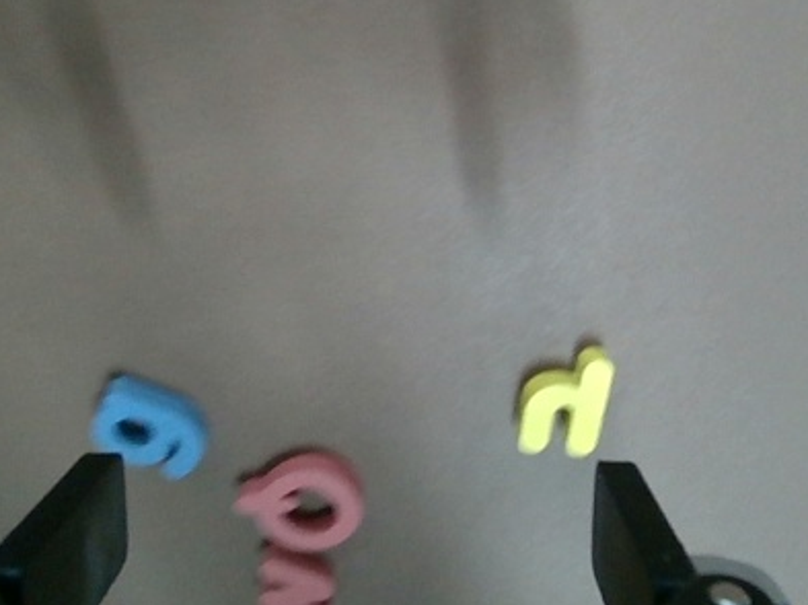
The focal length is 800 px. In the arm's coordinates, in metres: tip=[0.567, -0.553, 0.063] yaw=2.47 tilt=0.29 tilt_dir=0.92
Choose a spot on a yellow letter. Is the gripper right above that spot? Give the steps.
Yellow letter: pixel (580, 389)
Going straight down, the gripper lands at: (373, 321)
Gap right in the image ≈ 0.060 m
Gap up in the image ≈ -0.020 m
Image right, in the arm's axes = (cos(yaw), sin(yaw)) = (cos(2.47), sin(2.47)) = (-0.783, 0.622)
Image up, in the arm's axes = (-sin(yaw), cos(yaw)) = (-0.622, -0.783)
Move = gap right * image right + gap up * image up = 0.060 * (-0.783, 0.622) + (-0.020) * (-0.622, -0.783) = (-0.035, 0.053) m
Goal = tip + move = (0.567, -0.553) + (-0.035, 0.053) = (0.532, -0.500) m
Distance to move = sqrt((-0.035)^2 + 0.053^2) = 0.064 m
Lined up (within 0.02 m)? 0.064 >= 0.02, so no
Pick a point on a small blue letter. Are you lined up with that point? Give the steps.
Small blue letter: pixel (147, 424)
Going straight down, the gripper lands at: (373, 321)
Gap right in the image ≈ -0.071 m
Gap up in the image ≈ -0.036 m
Image right, in the arm's axes = (cos(yaw), sin(yaw)) = (cos(2.47), sin(2.47)) = (-0.783, 0.622)
Image up, in the arm's axes = (-sin(yaw), cos(yaw)) = (-0.622, -0.783)
Move = gap right * image right + gap up * image up = -0.071 * (-0.783, 0.622) + (-0.036) * (-0.622, -0.783) = (0.078, -0.016) m
Goal = tip + move = (0.567, -0.553) + (0.078, -0.016) = (0.645, -0.569) m
Distance to move = sqrt(0.078^2 + (-0.016)^2) = 0.080 m
Lined up (within 0.02 m)? 0.080 >= 0.02, so no
